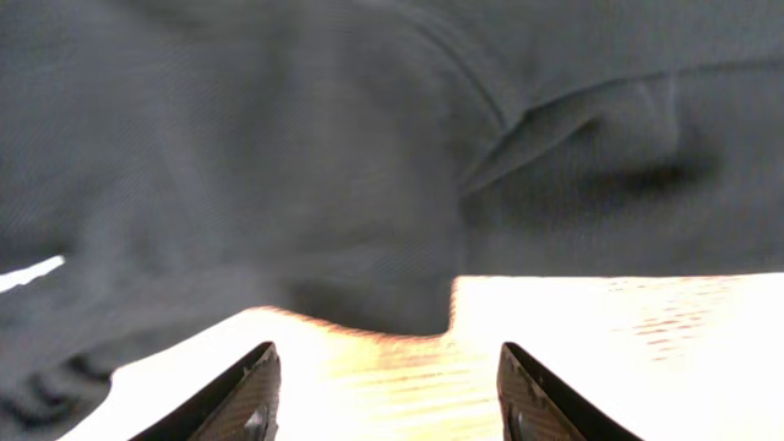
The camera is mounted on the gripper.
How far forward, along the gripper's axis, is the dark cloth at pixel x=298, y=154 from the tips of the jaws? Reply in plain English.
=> 5.2cm ahead.
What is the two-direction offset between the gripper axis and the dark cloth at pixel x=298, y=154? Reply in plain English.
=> It's 2.9cm to the left and 3.6cm up.
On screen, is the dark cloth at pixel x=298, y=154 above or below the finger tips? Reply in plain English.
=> In the image, the dark cloth at pixel x=298, y=154 is above the finger tips.
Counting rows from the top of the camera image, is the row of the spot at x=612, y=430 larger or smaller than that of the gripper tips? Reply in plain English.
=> The row number is larger for the spot at x=612, y=430.
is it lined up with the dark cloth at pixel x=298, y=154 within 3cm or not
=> No
